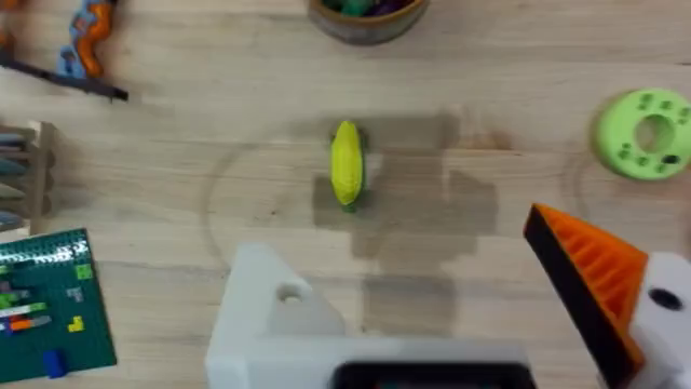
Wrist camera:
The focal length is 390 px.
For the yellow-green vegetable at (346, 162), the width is 1.4in.
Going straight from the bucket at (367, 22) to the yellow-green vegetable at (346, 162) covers 5.2in.
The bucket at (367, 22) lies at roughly 12.5in from the camera.
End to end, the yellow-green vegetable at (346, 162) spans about 3.6in.
